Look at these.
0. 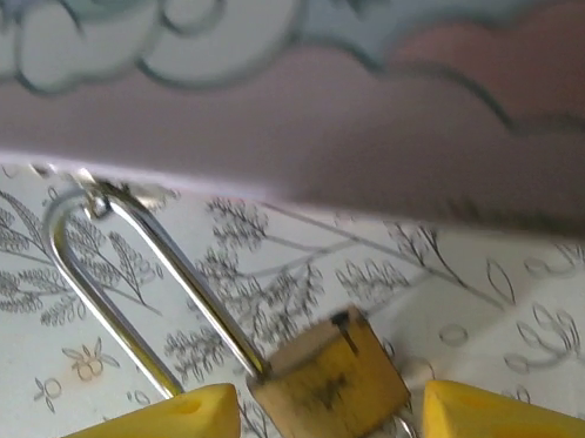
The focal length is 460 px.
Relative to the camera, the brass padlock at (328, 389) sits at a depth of 10.0 cm.
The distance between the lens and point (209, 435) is 7.4 cm.
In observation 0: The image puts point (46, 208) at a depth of 14.7 cm.
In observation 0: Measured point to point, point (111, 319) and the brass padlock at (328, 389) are 7.0 cm apart.
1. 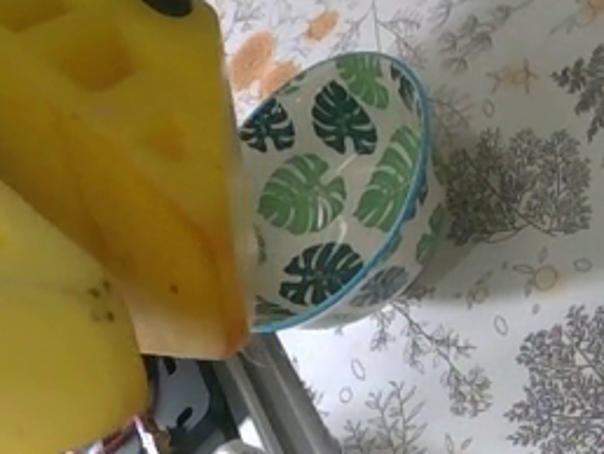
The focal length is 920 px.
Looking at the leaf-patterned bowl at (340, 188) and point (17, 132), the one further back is the leaf-patterned bowl at (340, 188).
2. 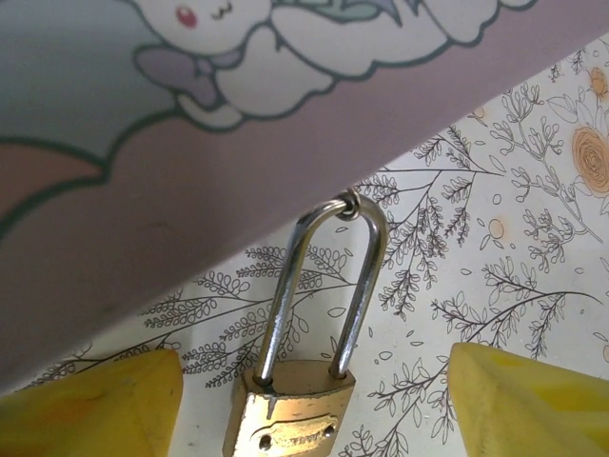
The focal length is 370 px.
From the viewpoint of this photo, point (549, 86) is 19.9 cm away.
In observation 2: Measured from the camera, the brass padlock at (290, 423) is 8.7 cm away.
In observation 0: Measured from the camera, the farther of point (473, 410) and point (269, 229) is point (269, 229).
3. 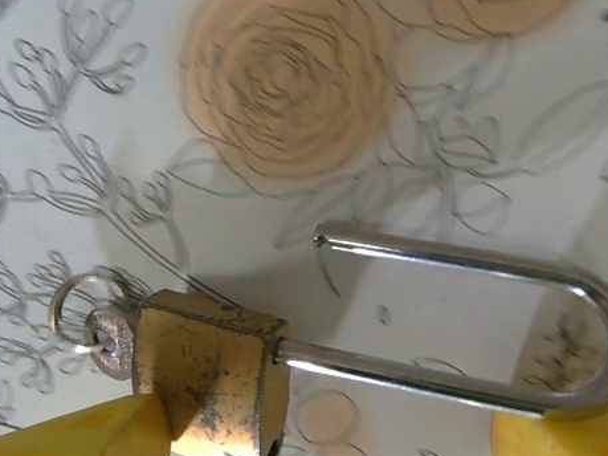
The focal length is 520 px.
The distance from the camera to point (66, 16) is 9.8 cm.
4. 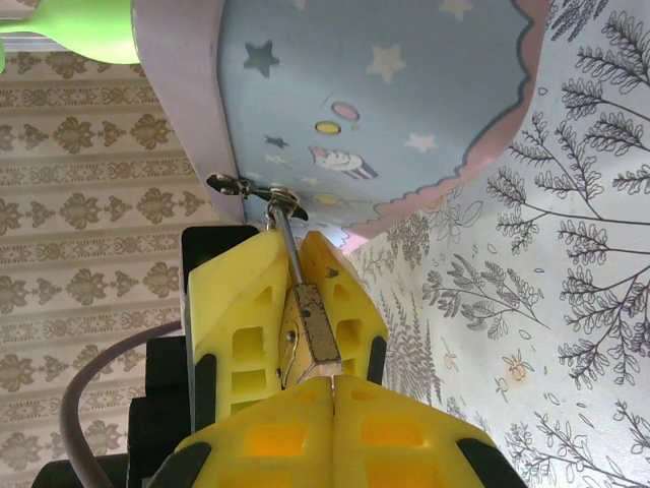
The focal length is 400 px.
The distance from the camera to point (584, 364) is 12.2 cm.
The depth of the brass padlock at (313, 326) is 10.2 cm.
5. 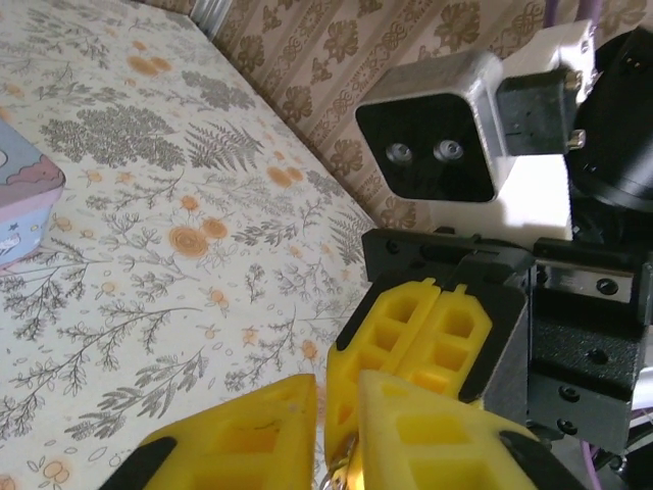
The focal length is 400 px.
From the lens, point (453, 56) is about 11.6 cm away.
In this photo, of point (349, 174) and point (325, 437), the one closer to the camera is point (325, 437).
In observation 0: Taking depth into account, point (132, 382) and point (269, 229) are 6.1 cm apart.
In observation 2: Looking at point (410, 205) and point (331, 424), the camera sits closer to point (331, 424).
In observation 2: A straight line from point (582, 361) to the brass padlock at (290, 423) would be 15.5 cm long.
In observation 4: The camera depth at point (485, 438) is 6.2 cm.
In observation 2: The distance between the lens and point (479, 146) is 16.5 cm.
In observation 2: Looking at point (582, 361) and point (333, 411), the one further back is point (582, 361).
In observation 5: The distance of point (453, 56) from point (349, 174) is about 62.4 cm.
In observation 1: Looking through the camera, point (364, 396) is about 36.2 cm away.
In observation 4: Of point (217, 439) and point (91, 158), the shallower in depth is point (217, 439).
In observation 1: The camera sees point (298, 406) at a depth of 38.6 cm.
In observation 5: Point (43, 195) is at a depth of 24.9 cm.
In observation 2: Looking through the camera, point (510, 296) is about 15.6 cm away.
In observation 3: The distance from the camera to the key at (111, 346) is 10.8 cm.
